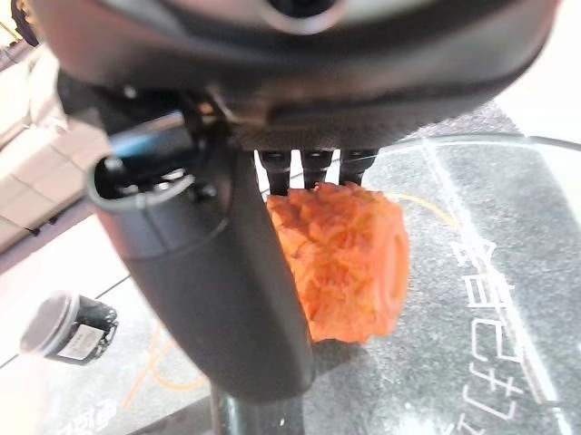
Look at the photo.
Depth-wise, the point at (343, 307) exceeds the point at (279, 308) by 46 mm.
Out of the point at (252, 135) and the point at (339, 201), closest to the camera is the point at (252, 135).
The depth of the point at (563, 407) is 114 mm.
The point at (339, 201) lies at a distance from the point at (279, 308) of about 70 mm.
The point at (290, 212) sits 130 mm from the camera.
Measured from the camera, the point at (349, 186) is 131 mm away.
